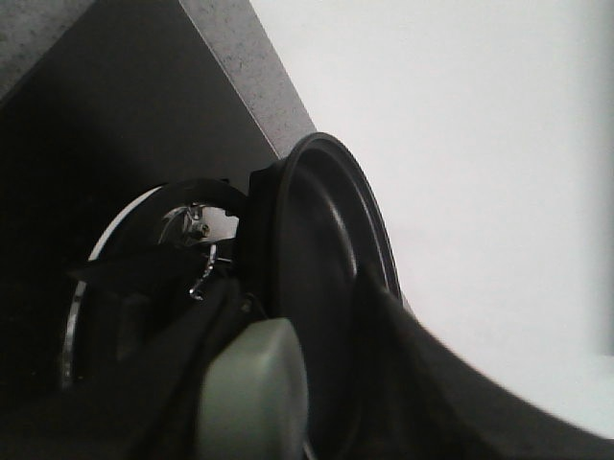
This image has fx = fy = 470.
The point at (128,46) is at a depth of 0.255 m.
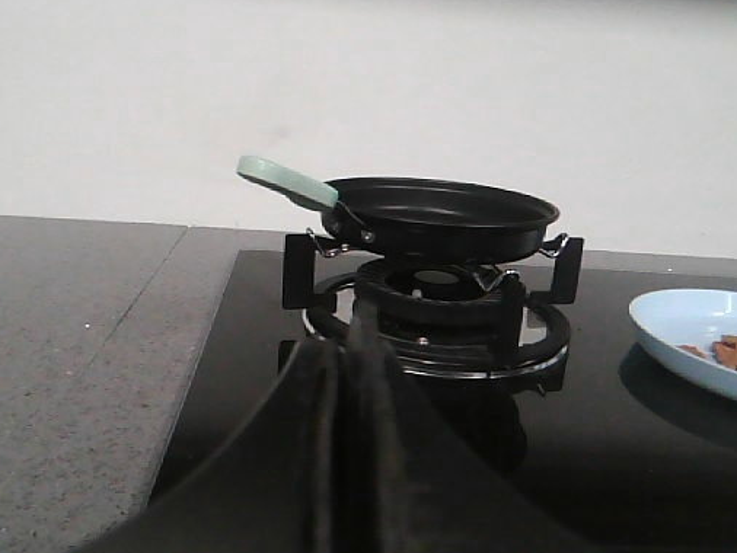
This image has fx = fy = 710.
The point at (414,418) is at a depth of 0.094 m.
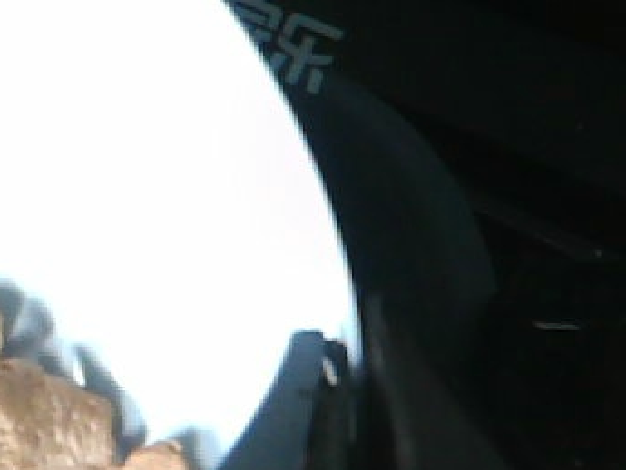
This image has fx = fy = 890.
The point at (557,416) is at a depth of 0.171 m.
